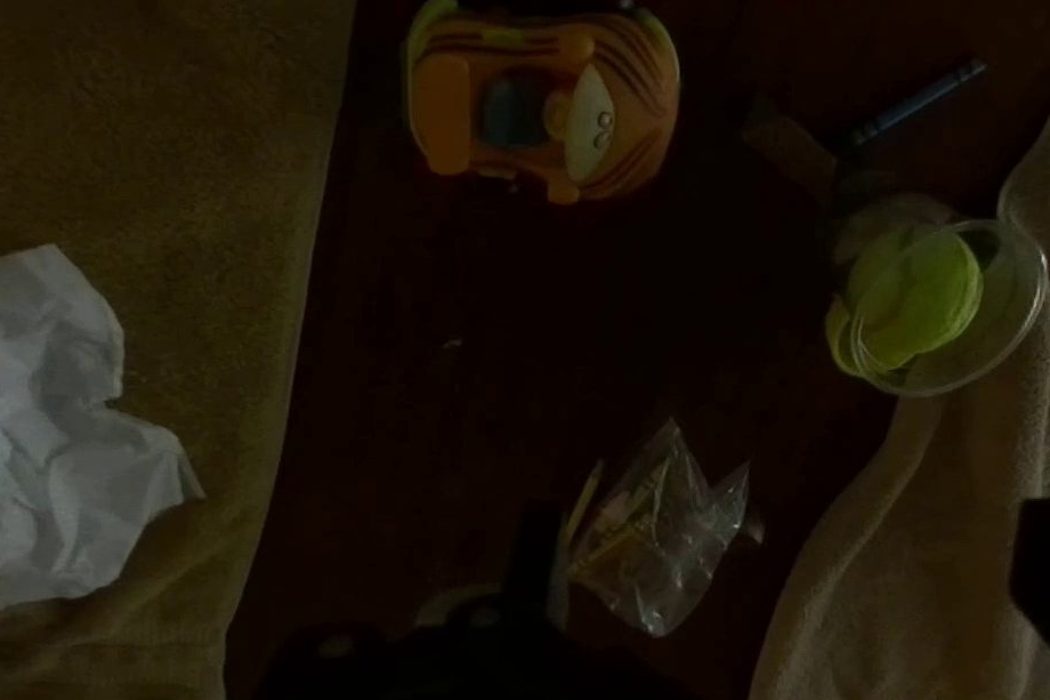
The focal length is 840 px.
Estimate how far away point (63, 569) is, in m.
0.430
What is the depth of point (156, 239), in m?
0.396
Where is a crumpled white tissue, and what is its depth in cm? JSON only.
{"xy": [49, 421], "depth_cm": 41.6}
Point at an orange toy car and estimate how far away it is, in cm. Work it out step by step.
Position in the image: (633, 137)
Opposite edges: (404, 102), (678, 102)
Span in pixels = 678 - 404 = 274 px
True span ~ 11.7 cm
Depth = focal length * true span / span in pixels = 840 * 11.7 / 274 = 35.9 cm
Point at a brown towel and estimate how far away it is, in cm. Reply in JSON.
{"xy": [187, 173], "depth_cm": 38.0}
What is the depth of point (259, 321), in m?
0.437
